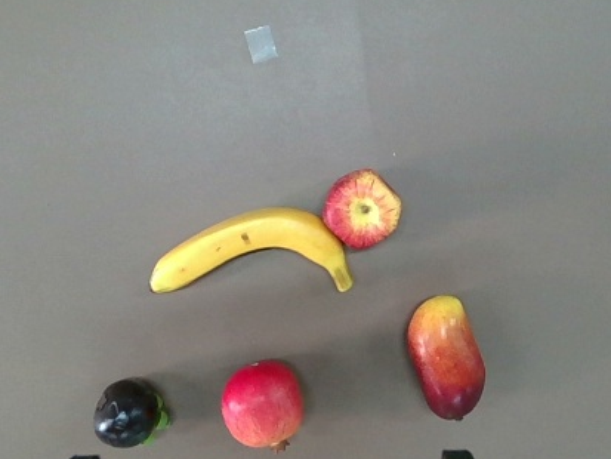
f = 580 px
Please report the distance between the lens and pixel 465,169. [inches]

Approximately 21.8 in.

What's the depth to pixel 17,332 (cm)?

Its depth is about 56.6 cm.

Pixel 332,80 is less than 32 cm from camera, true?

nope

